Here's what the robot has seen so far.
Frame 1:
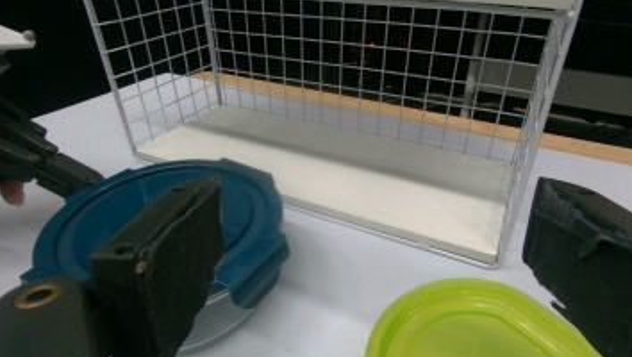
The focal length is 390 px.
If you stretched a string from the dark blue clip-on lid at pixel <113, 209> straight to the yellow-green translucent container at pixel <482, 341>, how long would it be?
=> about 24.0 centimetres
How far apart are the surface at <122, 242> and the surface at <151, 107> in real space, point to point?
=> about 57.3 centimetres
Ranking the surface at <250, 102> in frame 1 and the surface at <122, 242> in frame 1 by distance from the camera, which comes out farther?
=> the surface at <250, 102> in frame 1
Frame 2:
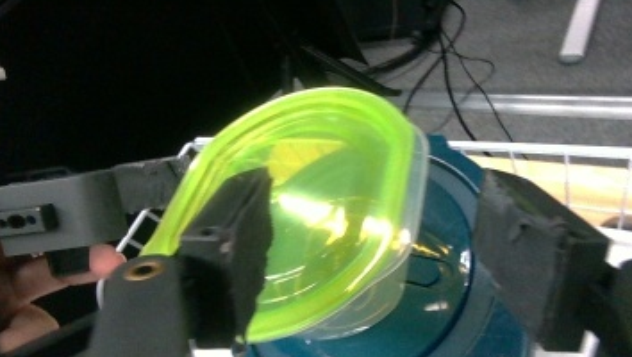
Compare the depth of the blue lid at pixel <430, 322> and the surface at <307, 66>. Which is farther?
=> the surface at <307, 66>
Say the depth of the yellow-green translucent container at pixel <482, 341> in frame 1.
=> about 18.2 centimetres
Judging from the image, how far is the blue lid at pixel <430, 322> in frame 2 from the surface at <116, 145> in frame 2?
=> about 119.8 centimetres
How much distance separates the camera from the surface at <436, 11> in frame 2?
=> about 172.9 centimetres
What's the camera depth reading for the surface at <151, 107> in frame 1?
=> about 58.8 centimetres
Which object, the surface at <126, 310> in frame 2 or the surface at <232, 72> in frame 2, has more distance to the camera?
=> the surface at <232, 72> in frame 2
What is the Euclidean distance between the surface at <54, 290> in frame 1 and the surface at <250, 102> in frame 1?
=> about 54.2 centimetres
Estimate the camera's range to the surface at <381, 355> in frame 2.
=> about 15.4 centimetres
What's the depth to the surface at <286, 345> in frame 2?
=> about 17.5 centimetres
